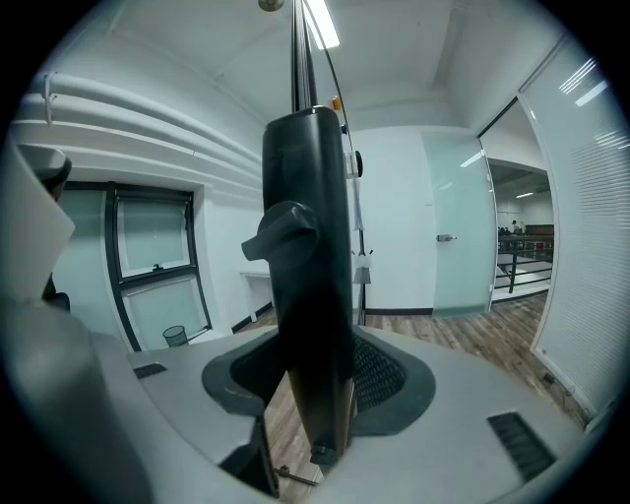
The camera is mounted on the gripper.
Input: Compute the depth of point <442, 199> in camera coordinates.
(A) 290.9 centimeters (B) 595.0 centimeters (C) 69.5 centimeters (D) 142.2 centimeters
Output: D
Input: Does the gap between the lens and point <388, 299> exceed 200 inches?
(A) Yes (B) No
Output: B
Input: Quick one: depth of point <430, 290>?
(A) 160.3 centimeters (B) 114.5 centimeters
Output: A
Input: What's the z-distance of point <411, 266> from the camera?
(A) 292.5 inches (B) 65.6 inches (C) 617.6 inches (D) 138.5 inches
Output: B
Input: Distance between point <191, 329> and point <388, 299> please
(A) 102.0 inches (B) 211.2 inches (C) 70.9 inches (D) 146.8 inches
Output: A
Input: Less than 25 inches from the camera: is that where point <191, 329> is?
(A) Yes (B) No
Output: B
